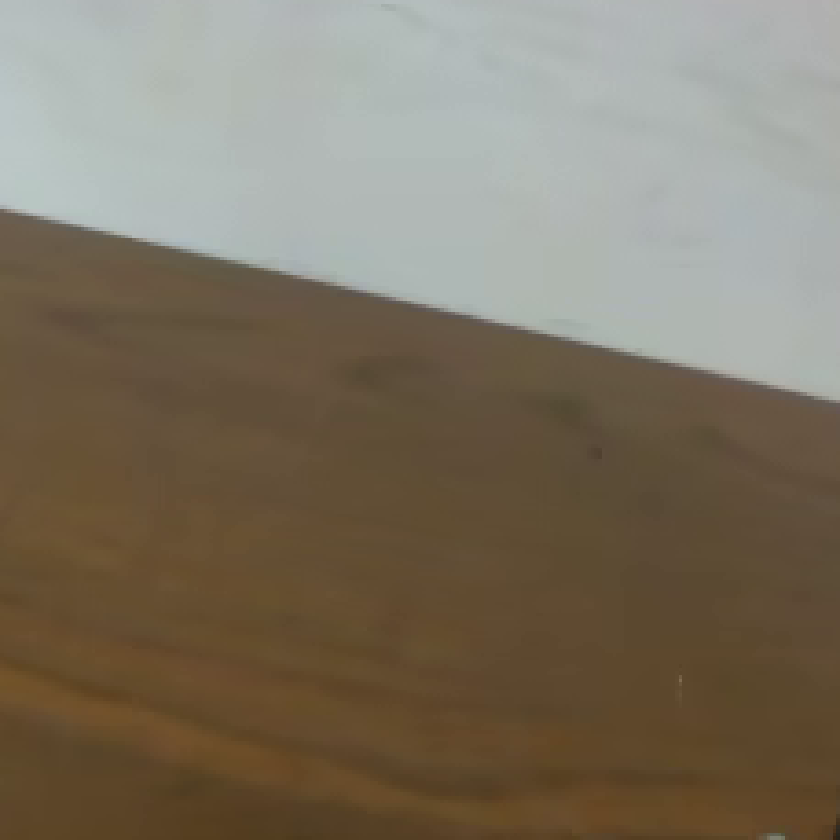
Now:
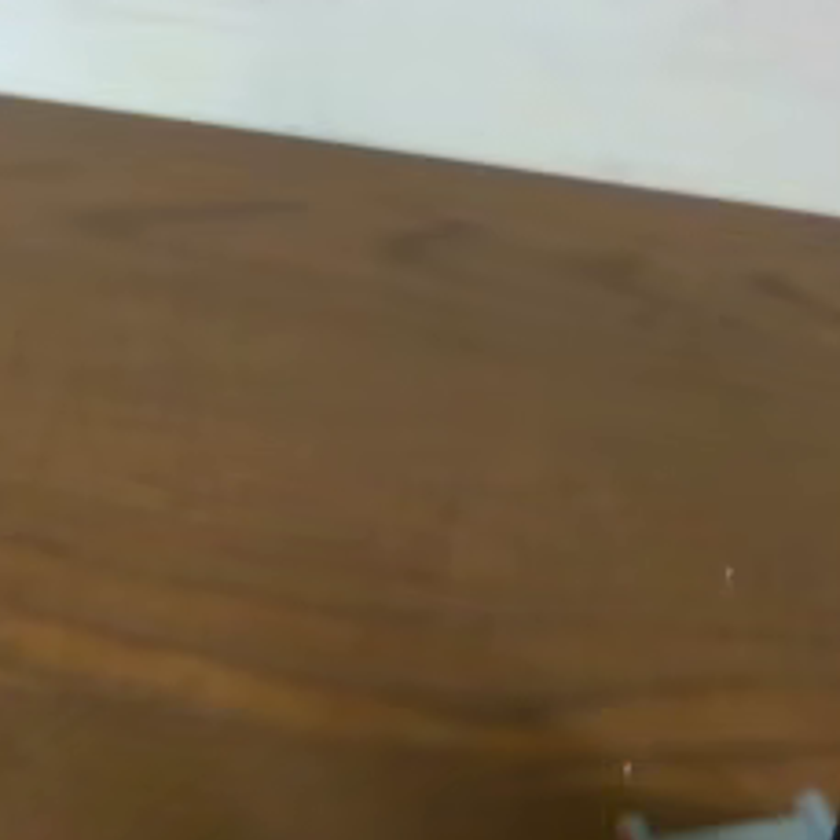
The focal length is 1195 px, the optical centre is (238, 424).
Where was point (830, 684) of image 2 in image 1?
[780, 787]
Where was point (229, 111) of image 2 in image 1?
[206, 240]
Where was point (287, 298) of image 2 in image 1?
[254, 403]
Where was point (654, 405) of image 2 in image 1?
[604, 527]
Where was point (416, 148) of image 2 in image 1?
[381, 290]
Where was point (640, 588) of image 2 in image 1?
[592, 686]
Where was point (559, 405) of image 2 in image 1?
[513, 519]
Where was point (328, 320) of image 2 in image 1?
[292, 425]
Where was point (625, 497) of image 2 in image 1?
[577, 604]
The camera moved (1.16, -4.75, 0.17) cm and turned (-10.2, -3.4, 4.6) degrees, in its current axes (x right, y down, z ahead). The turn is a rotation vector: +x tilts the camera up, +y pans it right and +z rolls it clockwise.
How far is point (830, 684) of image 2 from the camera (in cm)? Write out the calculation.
Match in image 1: (780, 787)
Lens distortion: small
With the camera's turn undone = (780, 787) rotated by (10.2, 3.4, -4.6) degrees = (867, 525)
Shift in y = 525 - 684 = -159 px
Pixels from centre = 525 - 424 = 101 px
Depth = (focal length * move down - pixels from centre * move ahead) / shift = (1195 * (-4.75) - 101 * 0.17) / (-159) = (-5676.25 - 17.17) / (-159) = -5693.42 / (-159) = 35.8 cm
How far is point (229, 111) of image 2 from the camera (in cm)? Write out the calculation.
Match in image 1: (206, 240)
Lens distortion: small
With the camera's turn undone = (206, 240) rotated by (10.2, 3.4, -4.6) degrees = (253, 14)
Shift in y = 14 - 111 = -97 px
Pixels from centre = 14 - 424 = -410 px
Depth = (focal length * move down - pixels from centre * move ahead) / shift = (1195 * (-4.75) - (-410) * 0.17) / (-97) = (-5676.25 - (-69.7)) / (-97) = -5606.55 / (-97) = 57.8 cm
